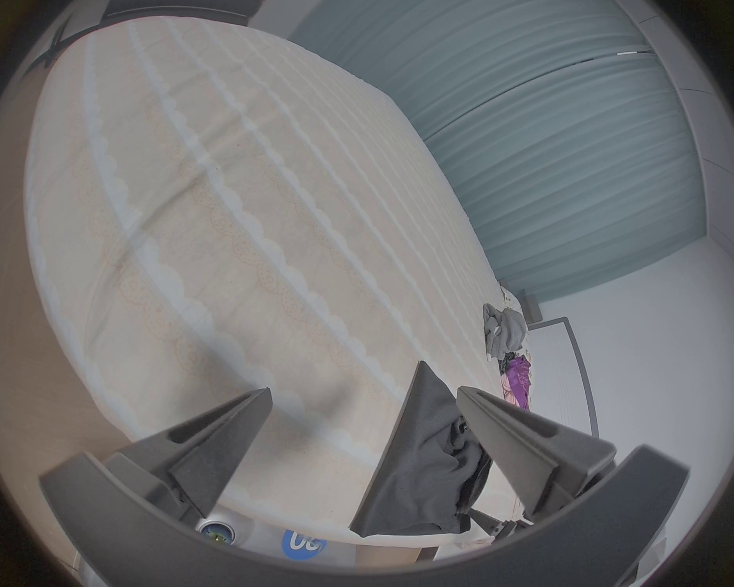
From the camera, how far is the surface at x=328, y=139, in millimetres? approx. 262 millimetres
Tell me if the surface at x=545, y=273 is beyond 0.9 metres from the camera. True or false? true
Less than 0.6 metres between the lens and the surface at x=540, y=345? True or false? false
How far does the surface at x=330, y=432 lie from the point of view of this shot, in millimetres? approx. 142 millimetres
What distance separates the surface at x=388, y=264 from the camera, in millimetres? approx. 274 millimetres
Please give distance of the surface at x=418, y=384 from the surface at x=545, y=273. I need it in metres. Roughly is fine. approx. 1.92 metres
